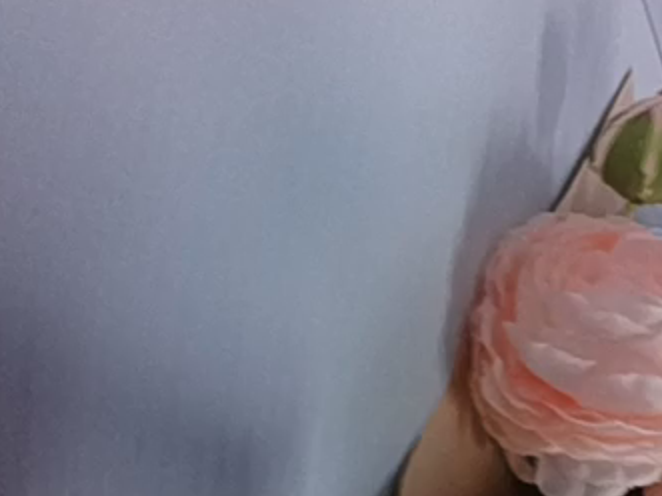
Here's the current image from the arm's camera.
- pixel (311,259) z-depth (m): 0.10
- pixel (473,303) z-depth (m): 0.15
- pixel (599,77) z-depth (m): 0.22
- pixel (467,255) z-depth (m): 0.14
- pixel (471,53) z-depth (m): 0.13
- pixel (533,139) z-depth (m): 0.17
